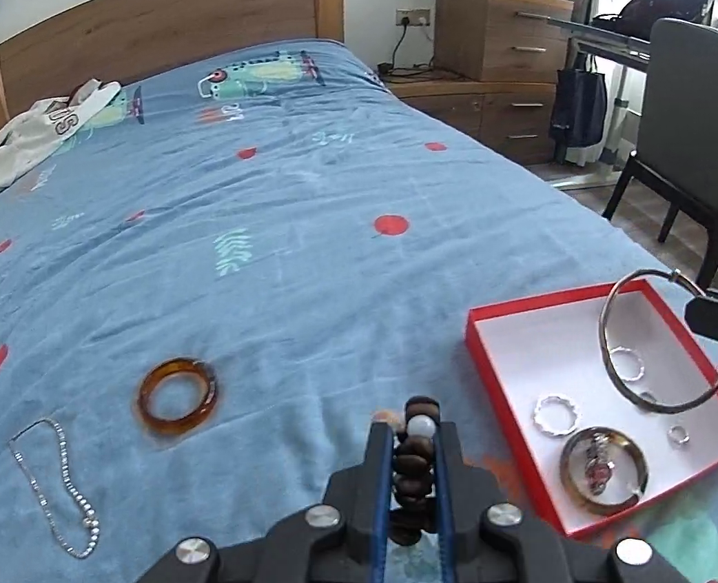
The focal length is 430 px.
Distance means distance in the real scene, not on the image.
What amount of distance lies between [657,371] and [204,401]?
410mm

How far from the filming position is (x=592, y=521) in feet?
0.767

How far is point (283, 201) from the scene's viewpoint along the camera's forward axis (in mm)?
604

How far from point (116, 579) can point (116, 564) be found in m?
0.012

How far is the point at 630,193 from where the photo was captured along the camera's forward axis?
65.15 inches

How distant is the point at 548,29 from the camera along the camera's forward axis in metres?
1.435

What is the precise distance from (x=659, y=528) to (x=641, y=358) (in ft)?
0.561

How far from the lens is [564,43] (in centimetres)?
149.7

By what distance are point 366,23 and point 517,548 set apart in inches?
76.98

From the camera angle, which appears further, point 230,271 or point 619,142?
point 619,142

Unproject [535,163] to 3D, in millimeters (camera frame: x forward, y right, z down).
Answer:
(1856, 834, -634)

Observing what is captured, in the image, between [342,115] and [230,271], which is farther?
[342,115]

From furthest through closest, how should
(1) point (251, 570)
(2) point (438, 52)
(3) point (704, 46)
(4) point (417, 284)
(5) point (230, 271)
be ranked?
(2) point (438, 52)
(3) point (704, 46)
(5) point (230, 271)
(4) point (417, 284)
(1) point (251, 570)

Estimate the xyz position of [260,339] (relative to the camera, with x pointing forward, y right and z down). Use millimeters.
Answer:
(386, -92, 43)

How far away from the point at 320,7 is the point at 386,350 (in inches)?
63.42

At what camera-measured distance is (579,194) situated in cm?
164.5

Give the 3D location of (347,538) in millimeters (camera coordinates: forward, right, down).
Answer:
(69, -3, 46)

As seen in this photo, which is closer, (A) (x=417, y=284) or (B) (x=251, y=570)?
(B) (x=251, y=570)

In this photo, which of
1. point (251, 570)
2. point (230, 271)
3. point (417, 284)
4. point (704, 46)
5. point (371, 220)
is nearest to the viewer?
point (251, 570)

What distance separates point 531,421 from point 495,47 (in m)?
1.631

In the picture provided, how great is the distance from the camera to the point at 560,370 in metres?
0.337

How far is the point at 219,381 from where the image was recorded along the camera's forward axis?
0.352 meters

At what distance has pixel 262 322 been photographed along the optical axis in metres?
0.405
